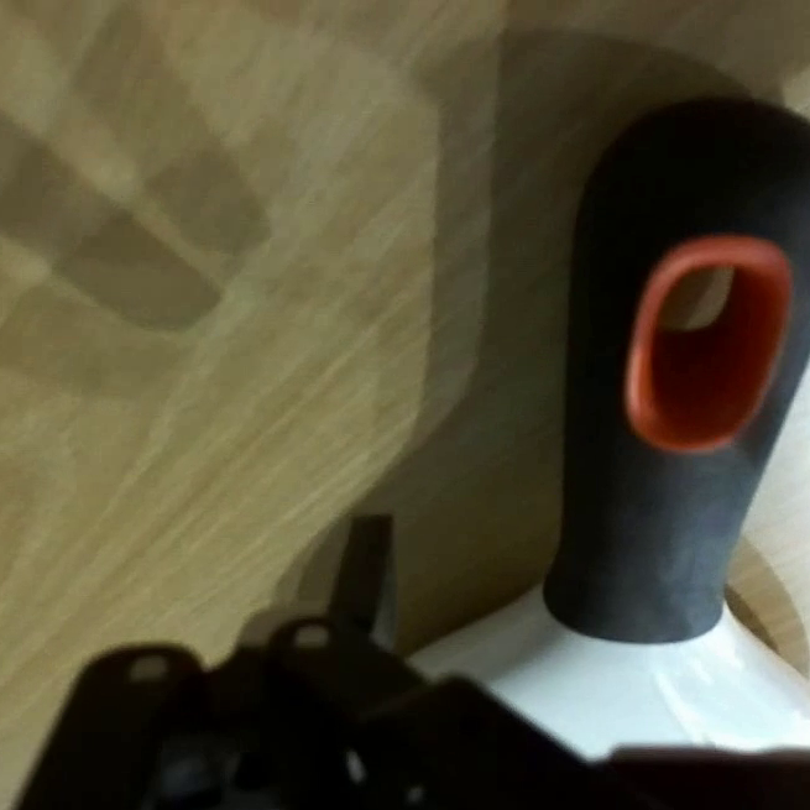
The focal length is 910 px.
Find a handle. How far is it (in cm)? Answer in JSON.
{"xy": [724, 168], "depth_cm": 11.2}
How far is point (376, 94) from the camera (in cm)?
12.9
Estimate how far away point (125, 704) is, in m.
0.100
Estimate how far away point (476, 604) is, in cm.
23.7
